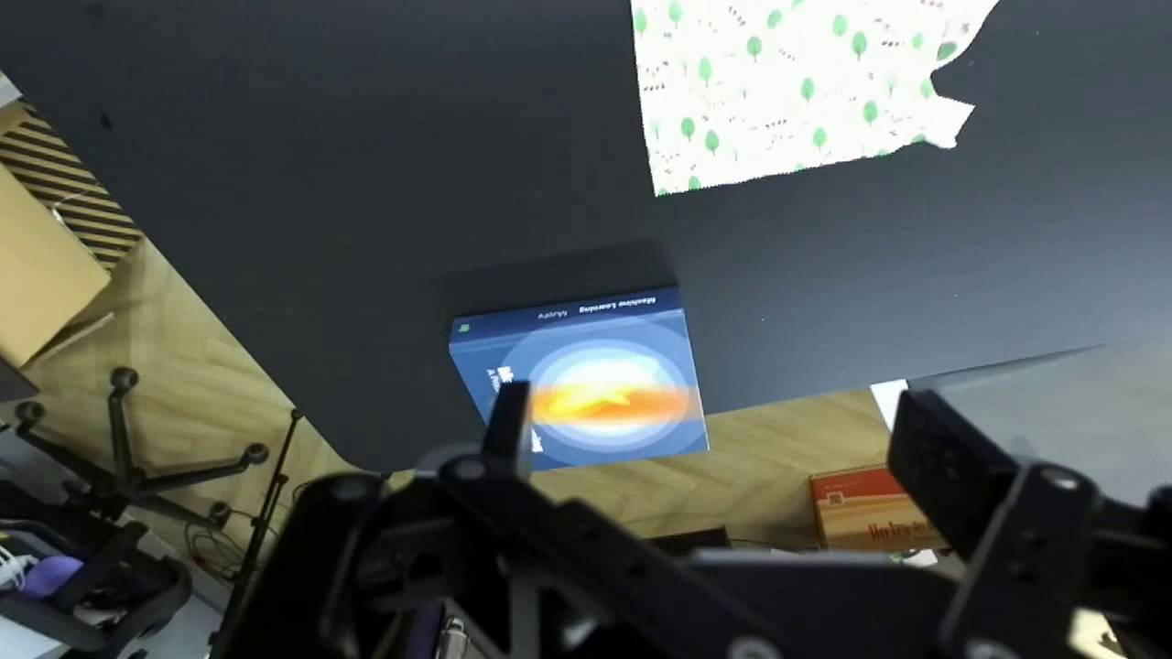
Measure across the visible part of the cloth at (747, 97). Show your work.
Physical size ≈ 23.6 cm
Opposite edges: (640, 97), (941, 97)
Size in the image = 941 - 640 = 301 px
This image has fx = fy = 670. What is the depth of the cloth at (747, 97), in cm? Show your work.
Depth = focal length × physical size / size in the image = 670 × 23.6 / 301 = 52.5 cm
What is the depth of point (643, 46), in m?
0.517
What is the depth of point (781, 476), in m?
1.950
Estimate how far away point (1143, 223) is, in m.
0.602
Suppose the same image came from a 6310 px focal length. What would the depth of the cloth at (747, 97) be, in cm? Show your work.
Depth = focal length × physical size / size in the image = 6310 × 23.6 / 301 = 494.7 cm
